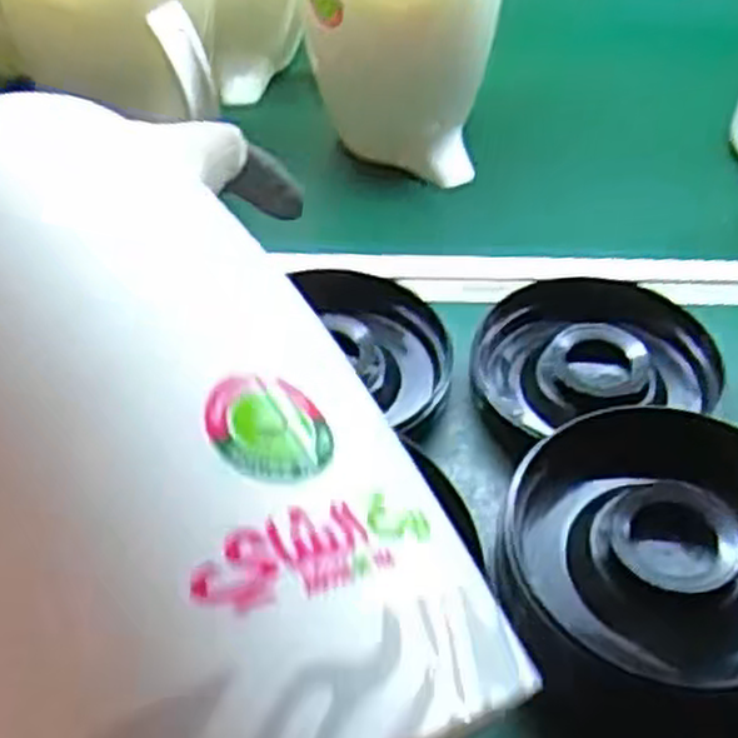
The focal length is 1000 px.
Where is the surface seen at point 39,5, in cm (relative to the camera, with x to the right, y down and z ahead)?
(-22.4, -24.8, 69.5)

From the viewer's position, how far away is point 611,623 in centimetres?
44.8

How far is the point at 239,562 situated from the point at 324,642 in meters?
0.025

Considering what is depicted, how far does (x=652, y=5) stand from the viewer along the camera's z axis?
1096 mm

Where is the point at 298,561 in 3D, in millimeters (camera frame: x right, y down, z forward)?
(-15, 42, 221)

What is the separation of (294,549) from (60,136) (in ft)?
0.567

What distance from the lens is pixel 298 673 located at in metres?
0.206

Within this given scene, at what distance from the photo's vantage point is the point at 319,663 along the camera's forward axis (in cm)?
20.8

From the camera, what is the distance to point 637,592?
458mm

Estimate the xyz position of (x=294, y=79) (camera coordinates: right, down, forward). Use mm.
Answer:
(-66, -259, 898)

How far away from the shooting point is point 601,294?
66.6 cm

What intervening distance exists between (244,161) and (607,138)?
2.604ft

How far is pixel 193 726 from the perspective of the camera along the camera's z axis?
19.9cm

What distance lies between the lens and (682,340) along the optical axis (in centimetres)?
62.2

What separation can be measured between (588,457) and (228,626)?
0.329 m

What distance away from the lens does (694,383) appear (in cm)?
62.0

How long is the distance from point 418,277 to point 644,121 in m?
0.501

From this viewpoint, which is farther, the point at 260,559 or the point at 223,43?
the point at 223,43

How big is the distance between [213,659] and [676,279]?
579mm
